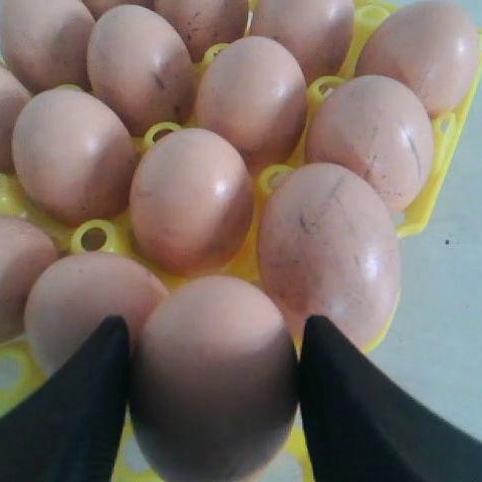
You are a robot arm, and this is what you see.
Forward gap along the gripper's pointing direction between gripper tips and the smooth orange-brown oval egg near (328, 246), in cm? The smooth orange-brown oval egg near (328, 246): 2.2 cm.
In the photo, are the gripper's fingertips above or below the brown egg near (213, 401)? The gripper's fingertips appear above the brown egg near (213, 401) in the photo.
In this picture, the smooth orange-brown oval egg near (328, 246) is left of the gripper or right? Right, no doubt.
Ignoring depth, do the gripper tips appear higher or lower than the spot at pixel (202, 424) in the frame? In the frame, the gripper tips appear higher than the spot at pixel (202, 424).
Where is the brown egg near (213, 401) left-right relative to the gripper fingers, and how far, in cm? Just about 0.1 cm left.
